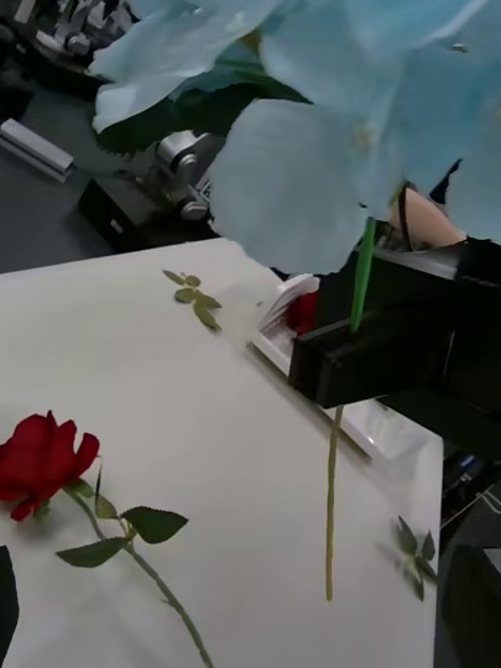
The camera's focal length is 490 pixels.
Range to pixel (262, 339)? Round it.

Around 34 inches.

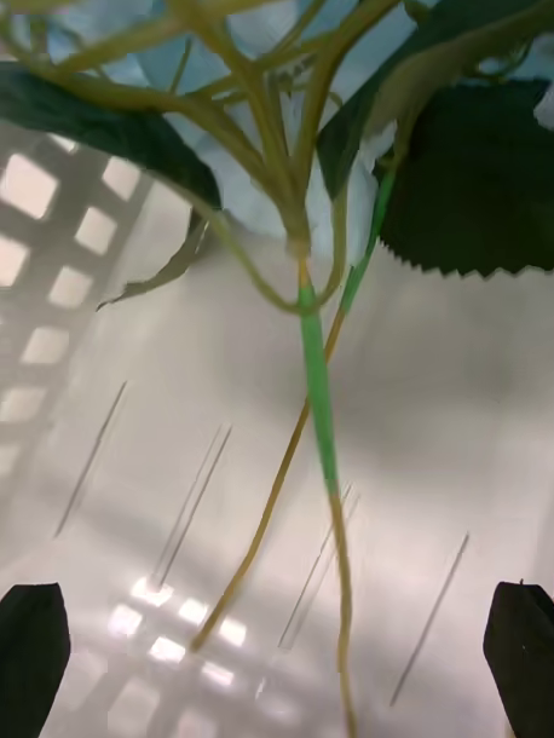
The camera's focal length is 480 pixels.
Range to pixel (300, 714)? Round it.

Around 8 inches.

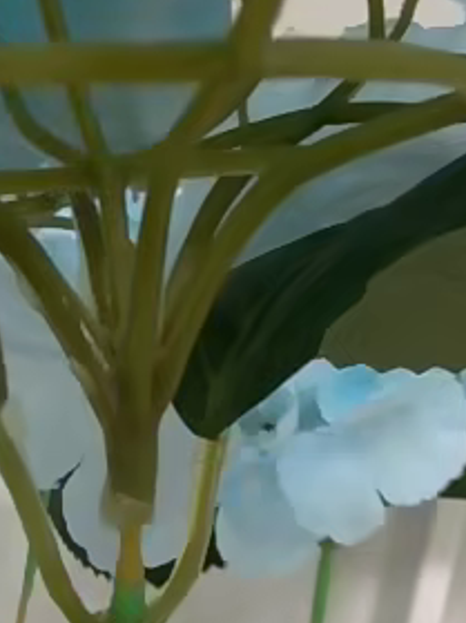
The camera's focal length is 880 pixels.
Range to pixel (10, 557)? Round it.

Around 13 inches.

